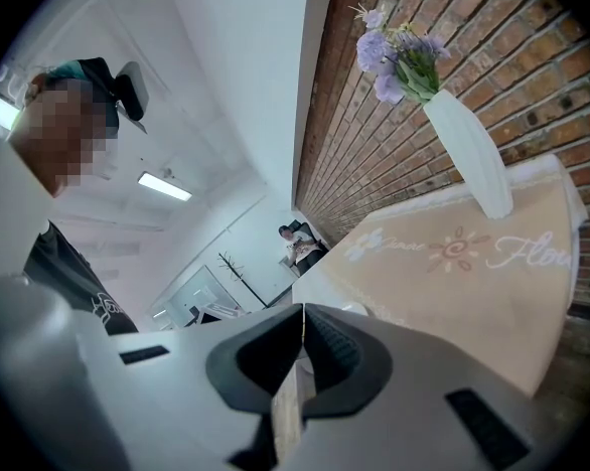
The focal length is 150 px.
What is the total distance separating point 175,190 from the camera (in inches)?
89.42

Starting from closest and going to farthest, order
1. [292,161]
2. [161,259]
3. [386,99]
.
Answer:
[386,99]
[292,161]
[161,259]

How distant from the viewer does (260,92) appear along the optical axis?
0.757 meters

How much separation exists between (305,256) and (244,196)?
235.5 centimetres

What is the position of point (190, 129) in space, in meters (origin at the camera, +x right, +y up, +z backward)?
(-1.635, 1.623, -1.804)

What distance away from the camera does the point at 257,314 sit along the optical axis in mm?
88

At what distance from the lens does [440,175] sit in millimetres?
419

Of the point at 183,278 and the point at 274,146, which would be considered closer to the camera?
the point at 274,146

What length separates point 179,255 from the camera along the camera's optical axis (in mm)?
3551

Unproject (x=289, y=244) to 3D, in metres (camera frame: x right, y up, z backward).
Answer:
(-0.094, -0.145, -2.551)

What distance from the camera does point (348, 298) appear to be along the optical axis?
0.328 metres

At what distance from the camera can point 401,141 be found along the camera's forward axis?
47.3cm

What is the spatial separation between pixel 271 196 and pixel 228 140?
5.329ft

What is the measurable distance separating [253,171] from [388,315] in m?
4.159

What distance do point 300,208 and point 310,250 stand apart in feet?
3.953

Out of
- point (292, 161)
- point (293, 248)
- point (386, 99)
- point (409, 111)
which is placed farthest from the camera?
point (293, 248)

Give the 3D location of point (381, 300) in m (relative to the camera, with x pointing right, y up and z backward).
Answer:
(0.156, -0.121, -0.244)

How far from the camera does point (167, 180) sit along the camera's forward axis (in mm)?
1997

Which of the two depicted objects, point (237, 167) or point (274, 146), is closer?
point (274, 146)

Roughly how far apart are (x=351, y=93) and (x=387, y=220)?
0.569 meters

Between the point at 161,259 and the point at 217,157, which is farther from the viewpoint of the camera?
the point at 161,259

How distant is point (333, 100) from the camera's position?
577 mm

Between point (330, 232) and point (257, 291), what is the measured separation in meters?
2.294
